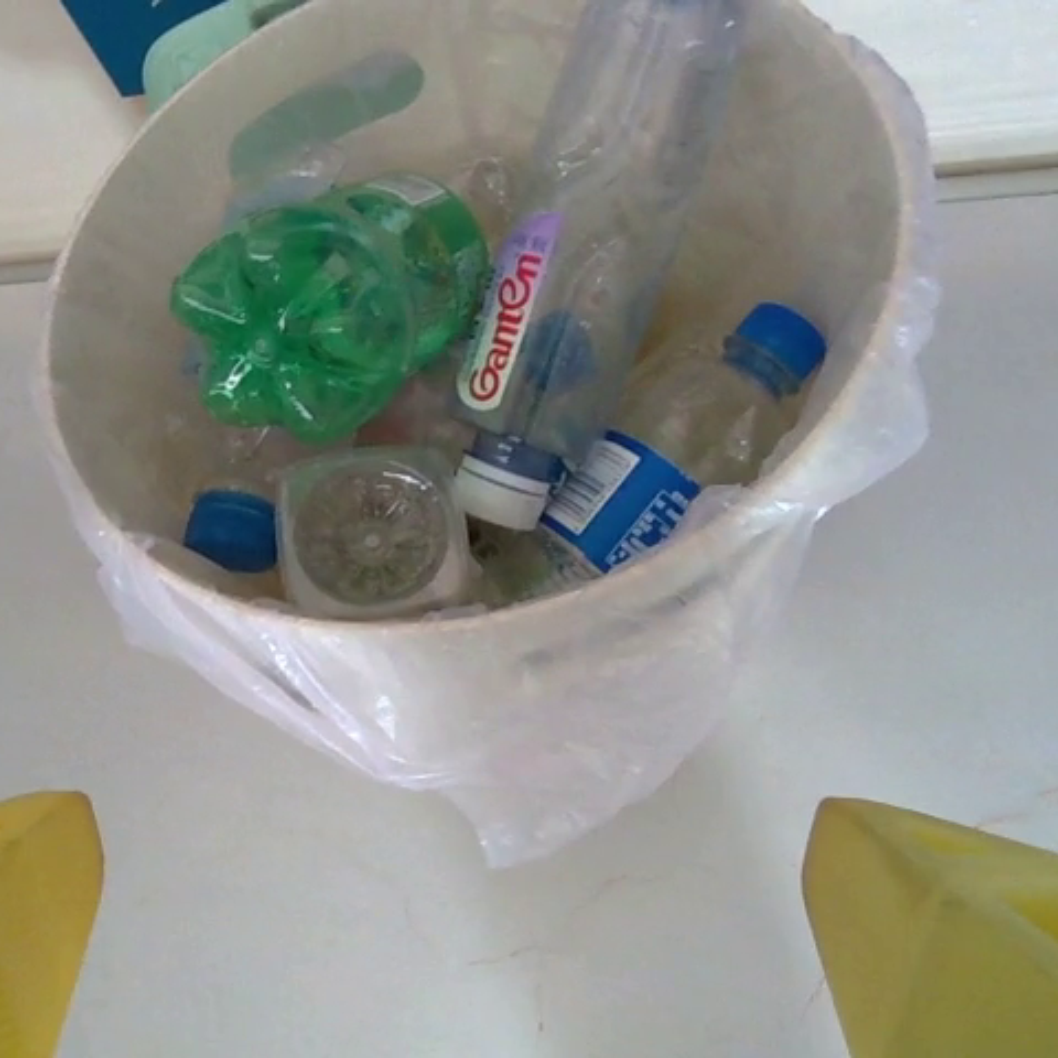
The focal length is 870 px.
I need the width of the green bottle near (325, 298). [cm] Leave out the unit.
5.7
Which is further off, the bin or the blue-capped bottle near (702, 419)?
blue-capped bottle
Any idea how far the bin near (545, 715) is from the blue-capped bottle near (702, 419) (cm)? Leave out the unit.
12.0
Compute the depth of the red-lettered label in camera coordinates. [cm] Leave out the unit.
26.8
